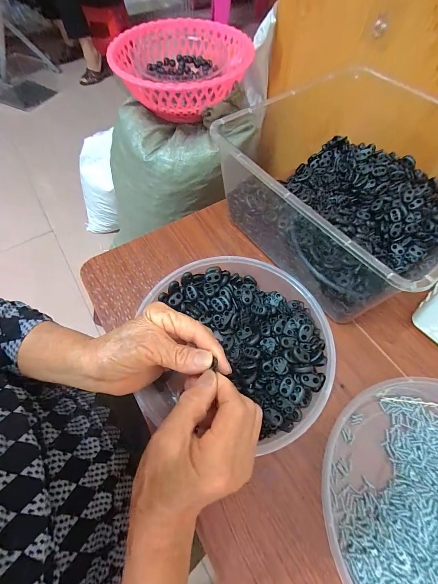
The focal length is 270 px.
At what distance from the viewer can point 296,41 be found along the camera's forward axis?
61.4cm

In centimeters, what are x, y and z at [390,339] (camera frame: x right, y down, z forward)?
(22.2, 6.1, 34.4)

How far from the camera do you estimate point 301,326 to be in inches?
11.83

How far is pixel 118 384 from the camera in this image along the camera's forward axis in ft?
0.754

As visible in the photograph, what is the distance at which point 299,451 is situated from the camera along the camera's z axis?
11.12 inches

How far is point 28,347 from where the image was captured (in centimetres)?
26.8

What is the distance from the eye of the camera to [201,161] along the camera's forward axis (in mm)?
587

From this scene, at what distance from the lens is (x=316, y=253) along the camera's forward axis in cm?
30.7

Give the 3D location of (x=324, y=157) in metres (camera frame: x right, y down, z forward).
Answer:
(0.185, -0.235, 0.467)

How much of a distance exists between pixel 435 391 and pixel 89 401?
1.333 feet

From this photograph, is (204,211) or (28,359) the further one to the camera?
(204,211)

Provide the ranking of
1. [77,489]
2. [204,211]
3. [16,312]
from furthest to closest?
[204,211], [16,312], [77,489]

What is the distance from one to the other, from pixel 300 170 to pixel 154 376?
1.398 ft

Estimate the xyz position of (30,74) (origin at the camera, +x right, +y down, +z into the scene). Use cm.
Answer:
(-111.0, -127.9, 156.8)

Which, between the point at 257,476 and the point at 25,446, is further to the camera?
the point at 257,476

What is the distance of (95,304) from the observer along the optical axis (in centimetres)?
36.6

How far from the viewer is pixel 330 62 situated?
0.655m

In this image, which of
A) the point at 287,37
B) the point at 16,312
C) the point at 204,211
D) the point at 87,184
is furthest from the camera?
the point at 87,184

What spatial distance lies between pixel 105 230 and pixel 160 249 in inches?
30.66

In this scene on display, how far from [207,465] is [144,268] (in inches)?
11.36

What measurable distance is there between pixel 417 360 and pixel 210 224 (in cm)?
33.9

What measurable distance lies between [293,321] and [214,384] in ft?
0.453

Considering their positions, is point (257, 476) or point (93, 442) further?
point (93, 442)
